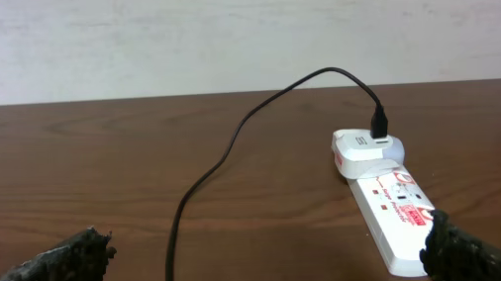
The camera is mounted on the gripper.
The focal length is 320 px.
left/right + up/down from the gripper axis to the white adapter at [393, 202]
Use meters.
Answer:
You'd move 0.131 m to the right and 0.113 m down.
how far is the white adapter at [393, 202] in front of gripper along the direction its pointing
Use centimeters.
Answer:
That'd be 18.7 cm.
